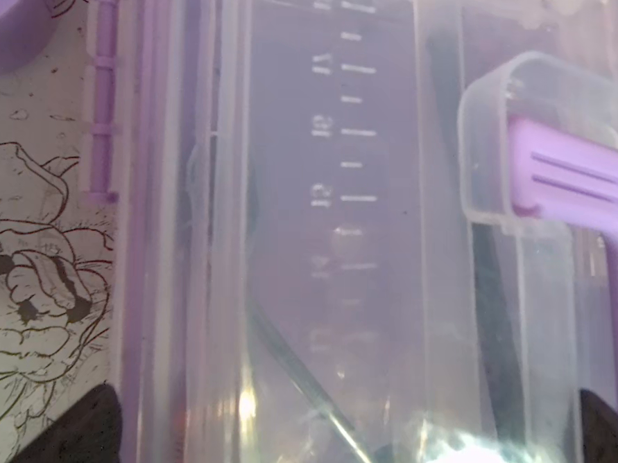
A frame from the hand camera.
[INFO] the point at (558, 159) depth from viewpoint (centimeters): 9.1
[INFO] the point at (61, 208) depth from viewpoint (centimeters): 17.8
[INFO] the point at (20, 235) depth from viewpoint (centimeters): 17.5
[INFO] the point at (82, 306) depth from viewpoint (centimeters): 18.2
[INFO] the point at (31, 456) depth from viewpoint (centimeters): 8.5
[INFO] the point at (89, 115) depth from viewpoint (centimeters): 15.5
